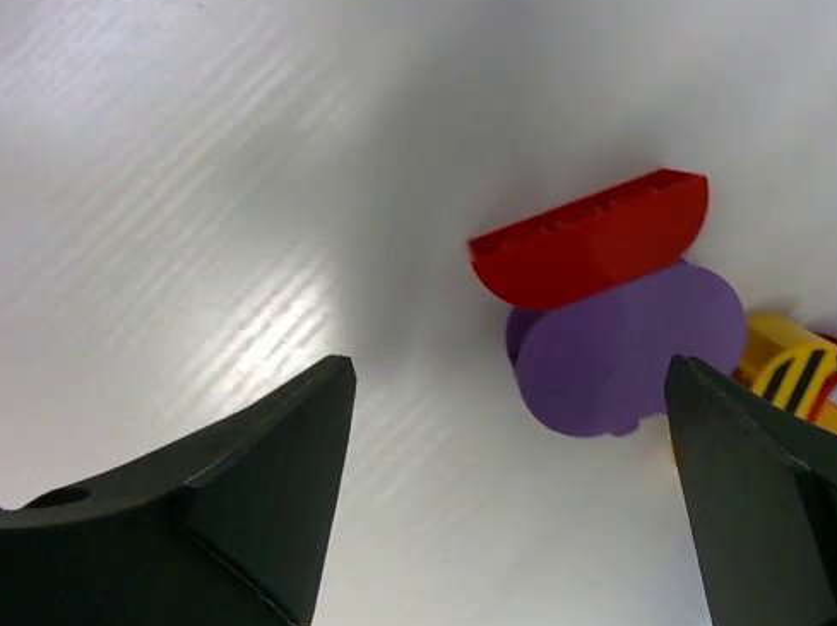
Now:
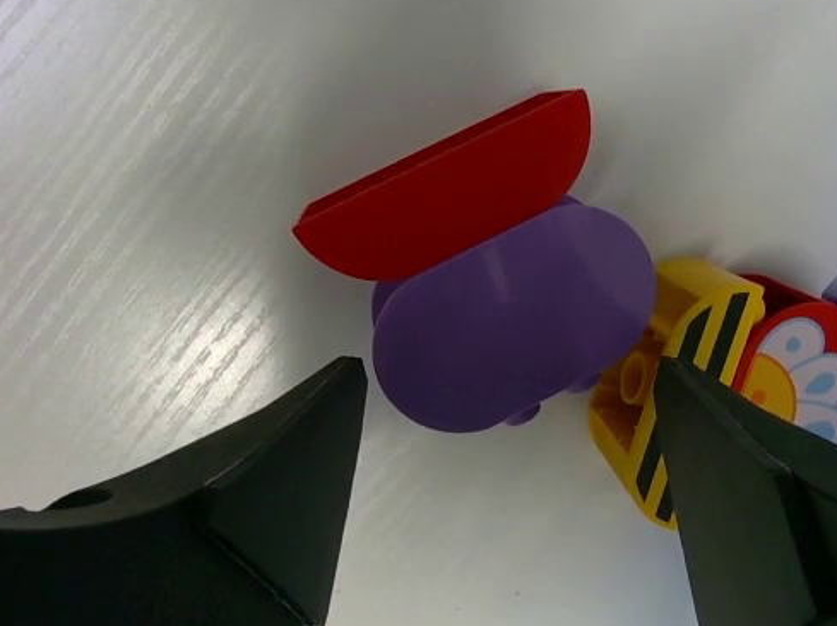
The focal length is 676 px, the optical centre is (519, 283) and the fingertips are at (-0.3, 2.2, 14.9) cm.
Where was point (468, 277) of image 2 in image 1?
[600, 314]
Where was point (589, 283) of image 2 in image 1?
[694, 327]
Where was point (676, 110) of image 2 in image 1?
[773, 194]
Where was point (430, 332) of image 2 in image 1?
[566, 354]
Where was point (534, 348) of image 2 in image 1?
[645, 375]
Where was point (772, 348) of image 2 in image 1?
out of view
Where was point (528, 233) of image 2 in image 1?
[647, 283]
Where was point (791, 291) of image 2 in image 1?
out of view
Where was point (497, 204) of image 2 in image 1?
[628, 259]
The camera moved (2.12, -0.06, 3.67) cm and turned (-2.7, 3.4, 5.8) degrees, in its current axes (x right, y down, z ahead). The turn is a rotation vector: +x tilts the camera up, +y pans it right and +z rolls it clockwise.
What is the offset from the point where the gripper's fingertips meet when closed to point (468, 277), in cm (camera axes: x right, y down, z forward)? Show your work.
In image 1: (600, 314)
Lens distortion: small
Without the rotation = (600, 314) rotated by (2.7, -3.4, -5.8) degrees = (561, 276)
Shift in x = 561 - 468 = 93 px
Pixels from centre = 561 - 519 = 42 px
Depth = (focal length * move right - pixels from centre * move ahead) / shift = (676 * 2.12 - 42 * 3.67) / 93 = (1433.12 - 154.14) / 93 = 1278.98 / 93 = 13.8 cm
Right of the camera = (x - centre x) * depth / focal length = (468 - 519) * 13.8 / 676 = -1.0 cm
Down from the camera = (y - centre y) * depth / focal length = (277 - 283) * 13.8 / 676 = -0.1 cm
From the fingertips = (right, down, depth) - fingertips = (-1.0, -0.1, 13.8) - (-0.3, 2.2, 14.9) = (-0.7, -2.3, -1.1) cm
Between the fingers? no
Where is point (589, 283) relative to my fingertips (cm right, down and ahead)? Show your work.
In image 1: (694, 327)
Lens distortion: small
Without the rotation = (694, 327) rotated by (2.7, -3.4, -5.8) degrees = (654, 279)
Shift in x = 654 - 589 = 65 px
Pixels from centre = 654 - 519 = 135 px
Depth = (focal length * move right - pixels from centre * move ahead) / shift = (676 * 2.12 - 135 * 3.67) / 65 = (1433.12 - 495.45) / 65 = 937.67 / 65 = 14.4 cm
Right of the camera = (x - centre x) * depth / focal length = (589 - 519) * 14.4 / 676 = 1.5 cm
Down from the camera = (y - centre y) * depth / focal length = (283 - 283) * 14.4 / 676 = 0.0 cm
From the fingertips = (right, down, depth) - fingertips = (1.5, 0.0, 14.4) - (-0.3, 2.2, 14.9) = (1.8, -2.2, -0.5) cm
Between the fingers? maybe
